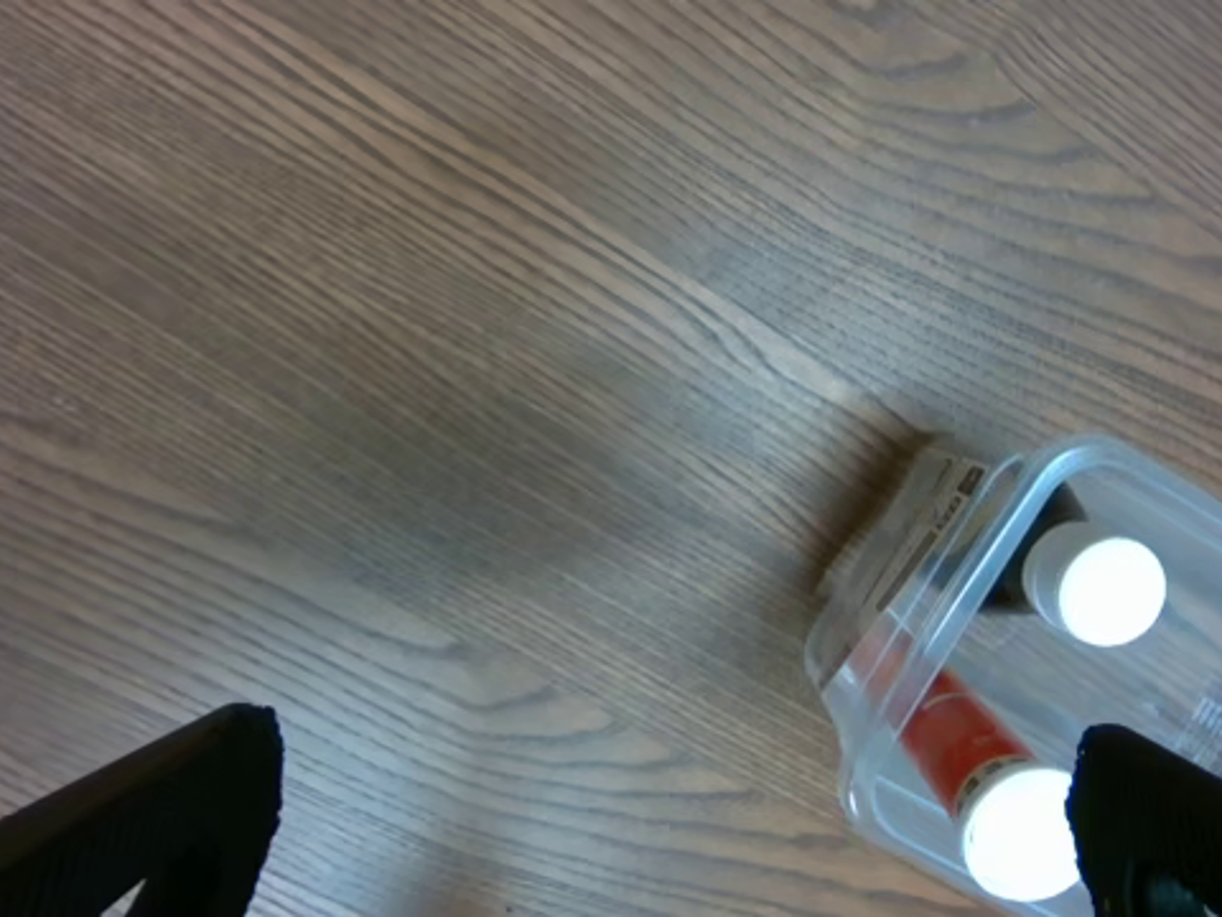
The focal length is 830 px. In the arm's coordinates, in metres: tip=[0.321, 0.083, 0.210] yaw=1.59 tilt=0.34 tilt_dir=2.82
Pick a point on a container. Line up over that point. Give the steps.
Container: pixel (1197, 683)
Spot straight below the gripper: (603, 469)
Error right in the picture ≈ 0.254 m
Error up in the picture ≈ -0.095 m
Picture right, in the arm's axes = (cos(yaw), sin(yaw)) = (cos(1.59), sin(1.59)) = (-0.019, 1.000)
Picture up, in the arm's axes = (-sin(yaw), cos(yaw)) = (-1.000, -0.019)
Move = error right · picture right + error up · picture up = 0.254 · (-0.019, 1.000) + (-0.095) · (-1.000, -0.019) = (0.090, 0.256) m
New position = tip + move = (0.321, 0.083) + (0.090, 0.256) = (0.411, 0.339) m
Length of the move = √(0.090² + 0.256²) = 0.271 m
Lined up already (within 0.02 m)? 0.271 ≥ 0.02, so no
